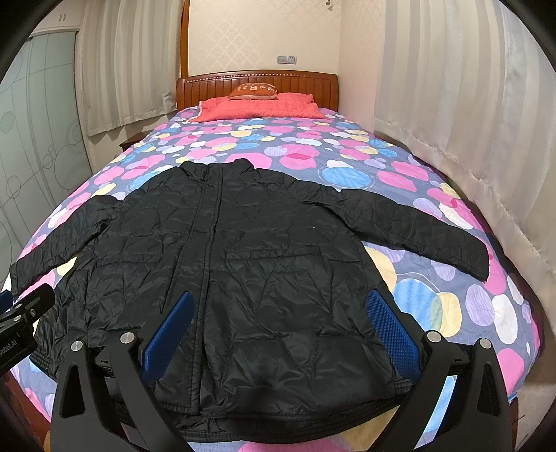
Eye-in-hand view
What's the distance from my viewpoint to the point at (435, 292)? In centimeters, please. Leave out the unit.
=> 27
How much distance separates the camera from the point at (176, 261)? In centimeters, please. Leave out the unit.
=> 28
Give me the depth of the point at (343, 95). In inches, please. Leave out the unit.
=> 58
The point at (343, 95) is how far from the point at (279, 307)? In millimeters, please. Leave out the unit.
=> 1834
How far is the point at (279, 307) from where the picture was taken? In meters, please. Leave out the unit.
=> 0.25
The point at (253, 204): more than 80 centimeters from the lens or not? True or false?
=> false
